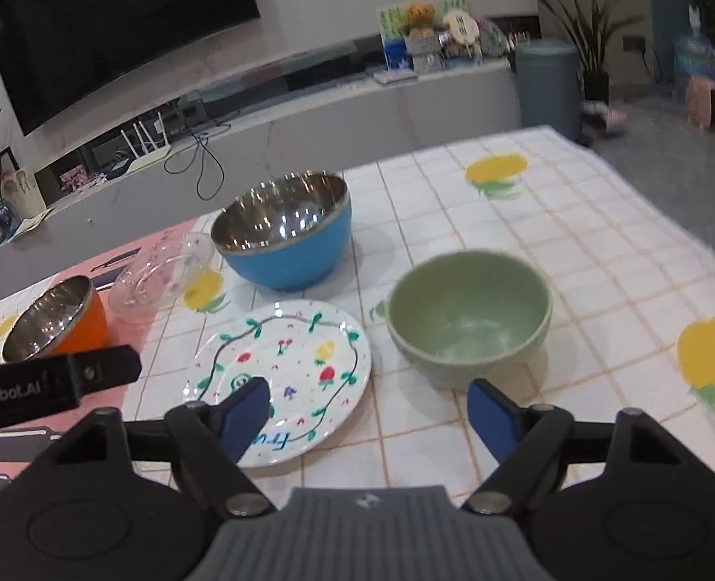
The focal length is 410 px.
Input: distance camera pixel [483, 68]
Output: 1.37 m
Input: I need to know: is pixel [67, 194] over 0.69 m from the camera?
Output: yes
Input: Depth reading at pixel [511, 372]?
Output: 0.21 m
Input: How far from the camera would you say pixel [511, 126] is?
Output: 1.50 m
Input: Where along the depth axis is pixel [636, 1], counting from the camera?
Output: 1.36 m
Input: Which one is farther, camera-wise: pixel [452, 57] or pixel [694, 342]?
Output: pixel [452, 57]
